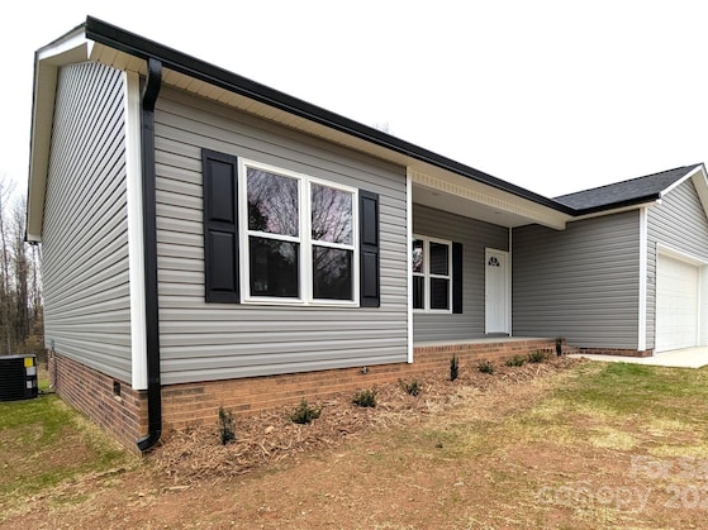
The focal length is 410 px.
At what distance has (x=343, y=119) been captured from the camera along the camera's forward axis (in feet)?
16.3

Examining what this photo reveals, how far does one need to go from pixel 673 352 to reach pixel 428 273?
21.7 ft

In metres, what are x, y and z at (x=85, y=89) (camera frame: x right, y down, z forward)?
(-3.43, -2.25, 5.20)

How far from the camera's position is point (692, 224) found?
10.9 m

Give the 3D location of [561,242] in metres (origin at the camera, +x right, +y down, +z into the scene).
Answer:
(5.03, -0.55, 9.79)

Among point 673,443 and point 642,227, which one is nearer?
point 673,443

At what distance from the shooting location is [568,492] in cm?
274

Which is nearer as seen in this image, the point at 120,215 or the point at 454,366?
the point at 120,215

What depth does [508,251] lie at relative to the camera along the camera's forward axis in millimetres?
10760

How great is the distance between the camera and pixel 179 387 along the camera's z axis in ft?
12.3

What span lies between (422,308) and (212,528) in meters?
6.63

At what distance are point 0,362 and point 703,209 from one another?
16879mm

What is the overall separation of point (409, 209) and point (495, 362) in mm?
3457

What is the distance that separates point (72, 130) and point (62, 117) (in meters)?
1.02

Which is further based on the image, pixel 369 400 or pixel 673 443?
pixel 369 400

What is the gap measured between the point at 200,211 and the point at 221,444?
2159 millimetres

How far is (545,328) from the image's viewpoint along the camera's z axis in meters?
9.97

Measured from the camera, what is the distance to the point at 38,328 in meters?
16.0

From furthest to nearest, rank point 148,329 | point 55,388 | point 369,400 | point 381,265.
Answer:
point 55,388 → point 381,265 → point 369,400 → point 148,329

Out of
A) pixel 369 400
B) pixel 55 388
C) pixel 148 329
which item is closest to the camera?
pixel 148 329

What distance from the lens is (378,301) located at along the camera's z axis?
568 cm

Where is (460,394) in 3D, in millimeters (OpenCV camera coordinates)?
(1457, 1767, 5543)

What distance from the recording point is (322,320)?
498cm
